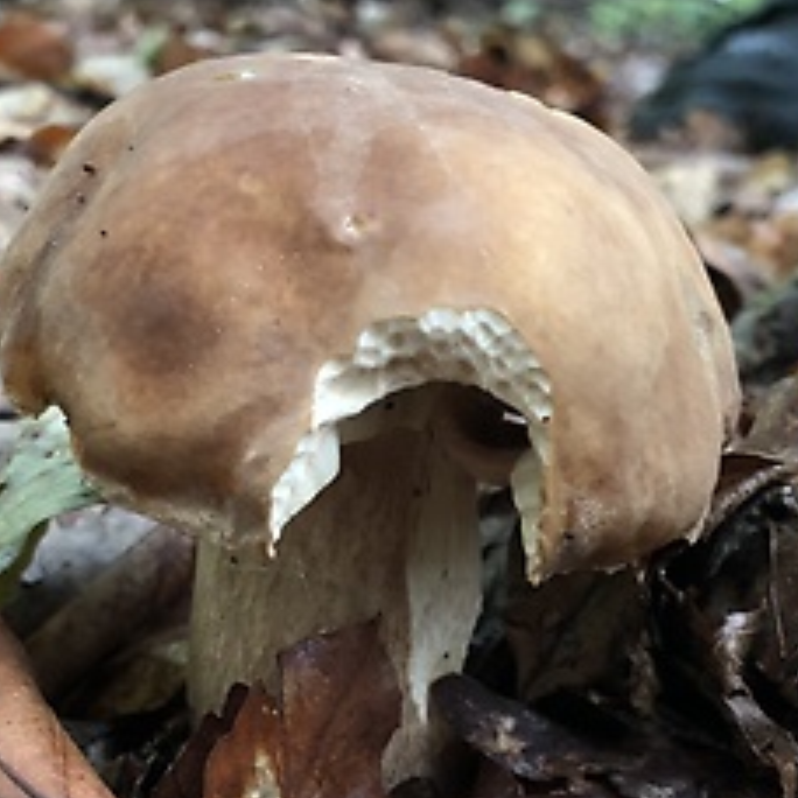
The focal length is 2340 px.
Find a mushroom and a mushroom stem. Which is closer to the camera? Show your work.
Mushroom: at (365, 351), depth ≈ 26.5 cm
Mushroom stem: at (355, 579), depth ≈ 31.3 cm
Compare the depths: 26.5 < 31.3
Answer: mushroom
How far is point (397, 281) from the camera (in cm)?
26.4
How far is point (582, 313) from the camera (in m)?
0.27
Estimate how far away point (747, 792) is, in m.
0.32
